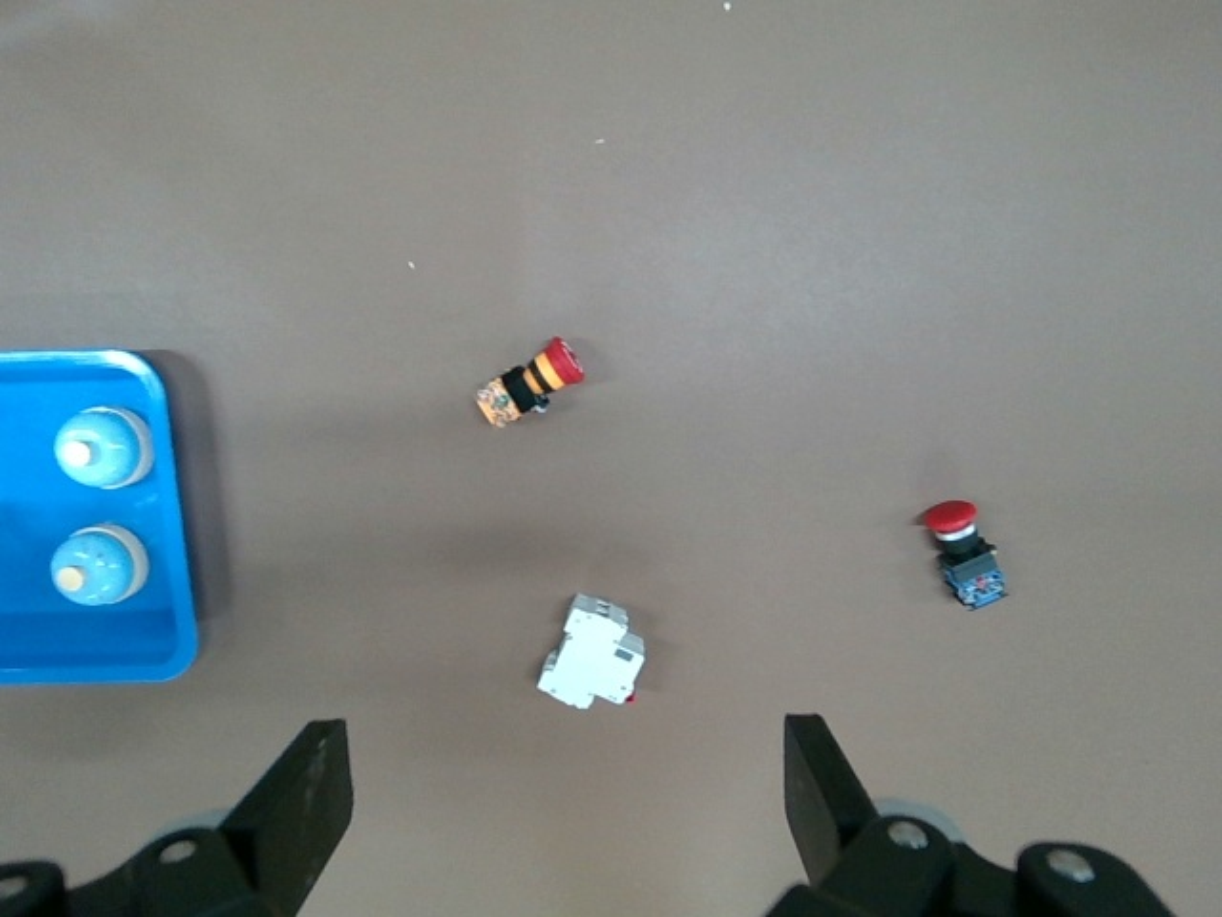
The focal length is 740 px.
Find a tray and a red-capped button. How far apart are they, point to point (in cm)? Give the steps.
Tray: pixel (58, 640), depth ≈ 60.9 cm
Red-capped button: pixel (948, 516), depth ≈ 55.6 cm
Difference across the image ≈ 72.3 cm
Depth difference = 60.9 - 55.6 = 5.3 cm
Distance = √(difference across the image² + depth difference²) = √(72.3² + 5.3²) = 72.5 cm
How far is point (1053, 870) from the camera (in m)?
0.09
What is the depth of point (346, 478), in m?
0.59
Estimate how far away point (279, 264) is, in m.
0.56
